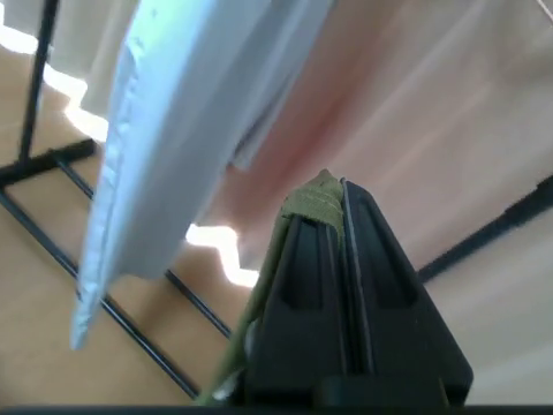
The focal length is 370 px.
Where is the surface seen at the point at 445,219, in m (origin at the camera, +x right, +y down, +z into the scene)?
(0.318, 0.023, 0.677)

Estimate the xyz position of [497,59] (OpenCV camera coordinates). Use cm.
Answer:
(32.4, -21.8, 52.2)

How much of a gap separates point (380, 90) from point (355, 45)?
8.5cm

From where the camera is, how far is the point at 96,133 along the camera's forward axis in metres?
0.990

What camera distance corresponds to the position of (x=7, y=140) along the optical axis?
35.53 inches

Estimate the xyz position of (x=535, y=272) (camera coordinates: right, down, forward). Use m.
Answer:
(0.479, 0.121, 0.650)

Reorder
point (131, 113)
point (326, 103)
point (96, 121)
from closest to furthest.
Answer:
point (131, 113) → point (326, 103) → point (96, 121)

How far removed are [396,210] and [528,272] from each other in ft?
0.874

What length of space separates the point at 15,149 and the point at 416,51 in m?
0.885

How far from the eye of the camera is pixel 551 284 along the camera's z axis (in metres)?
0.646

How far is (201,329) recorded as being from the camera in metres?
0.907

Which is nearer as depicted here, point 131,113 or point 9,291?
point 131,113

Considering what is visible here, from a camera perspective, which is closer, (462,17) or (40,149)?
(462,17)

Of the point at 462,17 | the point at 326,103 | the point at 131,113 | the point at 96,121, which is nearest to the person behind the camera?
the point at 131,113

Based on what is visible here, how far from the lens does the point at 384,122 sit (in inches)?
25.65

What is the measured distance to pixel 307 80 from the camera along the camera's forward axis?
68.5 cm

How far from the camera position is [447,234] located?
2.270 feet

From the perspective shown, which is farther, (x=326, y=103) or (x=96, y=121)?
(x=96, y=121)

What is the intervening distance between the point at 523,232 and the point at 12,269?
3.170ft

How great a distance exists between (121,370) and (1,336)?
0.217 metres

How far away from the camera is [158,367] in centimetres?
81.1

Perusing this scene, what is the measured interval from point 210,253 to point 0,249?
448 millimetres

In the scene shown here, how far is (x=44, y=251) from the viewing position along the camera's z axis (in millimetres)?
815
